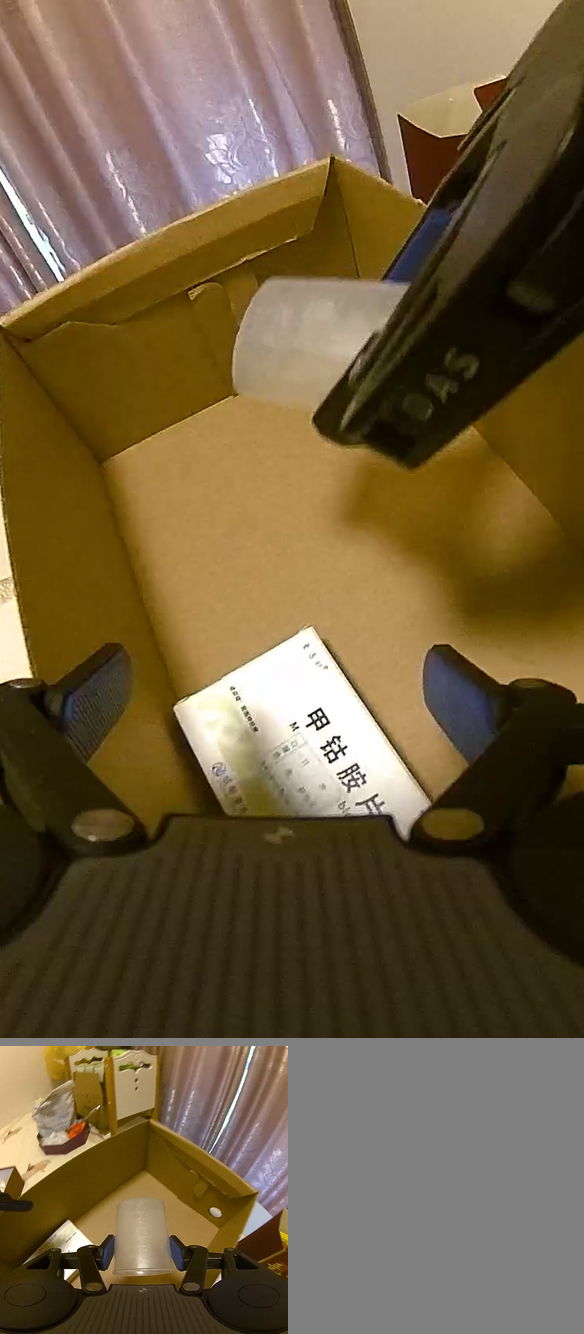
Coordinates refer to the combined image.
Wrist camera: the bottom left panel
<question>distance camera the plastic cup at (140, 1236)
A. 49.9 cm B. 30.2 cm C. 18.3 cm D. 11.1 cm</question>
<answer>D</answer>
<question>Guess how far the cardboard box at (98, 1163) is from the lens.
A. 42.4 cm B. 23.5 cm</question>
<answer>B</answer>
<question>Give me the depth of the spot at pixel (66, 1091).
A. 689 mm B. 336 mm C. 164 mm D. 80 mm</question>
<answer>A</answer>
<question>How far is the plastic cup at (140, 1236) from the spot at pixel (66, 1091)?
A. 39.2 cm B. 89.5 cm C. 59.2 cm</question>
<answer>B</answer>
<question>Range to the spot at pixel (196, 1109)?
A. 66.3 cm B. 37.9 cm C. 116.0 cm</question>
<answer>C</answer>
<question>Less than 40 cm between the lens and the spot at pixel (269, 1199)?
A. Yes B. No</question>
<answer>B</answer>
